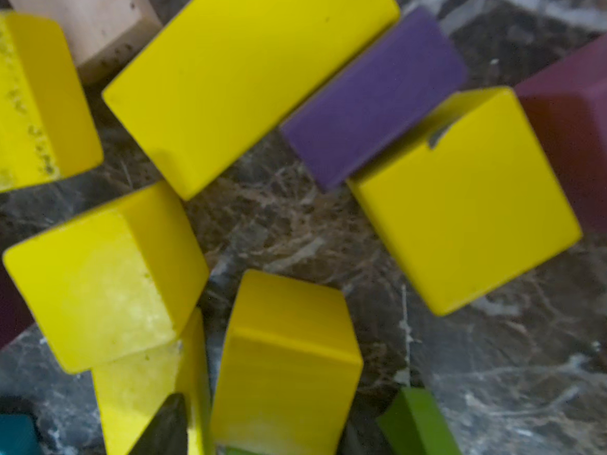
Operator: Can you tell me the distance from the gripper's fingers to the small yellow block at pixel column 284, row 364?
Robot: Distance is 2.5cm.
